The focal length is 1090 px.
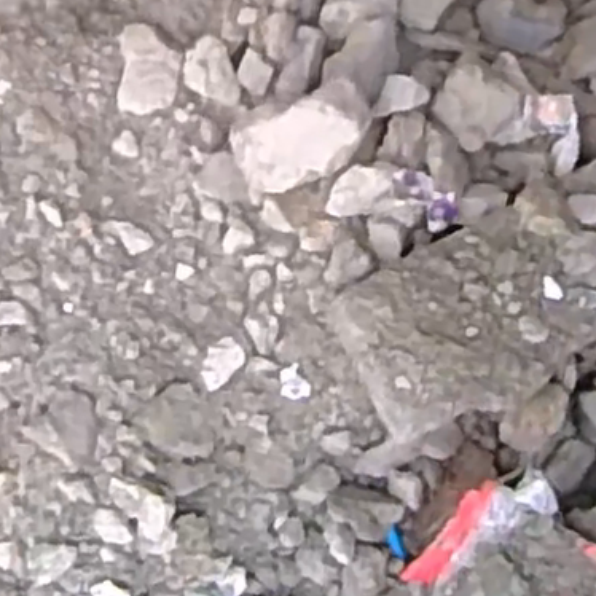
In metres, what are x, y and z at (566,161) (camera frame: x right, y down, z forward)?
(0.179, -0.091, 0.742)

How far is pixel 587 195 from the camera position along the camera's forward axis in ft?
2.239

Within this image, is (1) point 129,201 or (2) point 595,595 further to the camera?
(1) point 129,201

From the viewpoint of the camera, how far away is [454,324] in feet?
2.139

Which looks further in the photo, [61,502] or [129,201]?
[129,201]

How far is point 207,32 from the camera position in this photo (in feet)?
2.419

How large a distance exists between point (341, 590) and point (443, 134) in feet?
0.966

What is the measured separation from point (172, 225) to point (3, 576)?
0.251 metres

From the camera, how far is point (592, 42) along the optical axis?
807 millimetres

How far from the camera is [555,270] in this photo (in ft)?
2.191

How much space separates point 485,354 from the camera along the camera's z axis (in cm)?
64.9

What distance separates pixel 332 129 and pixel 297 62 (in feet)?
0.306

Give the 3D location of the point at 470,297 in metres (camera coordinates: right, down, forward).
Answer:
(0.104, 0.000, 0.658)

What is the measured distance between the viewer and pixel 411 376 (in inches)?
25.60

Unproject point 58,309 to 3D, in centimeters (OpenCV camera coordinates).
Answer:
(-15.4, 0.8, 69.1)

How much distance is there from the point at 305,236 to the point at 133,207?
0.119 m

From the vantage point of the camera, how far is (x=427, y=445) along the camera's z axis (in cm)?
70.4

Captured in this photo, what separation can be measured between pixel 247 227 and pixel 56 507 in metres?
0.222

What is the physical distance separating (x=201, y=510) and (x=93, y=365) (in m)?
0.112

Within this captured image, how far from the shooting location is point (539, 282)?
66.6 centimetres
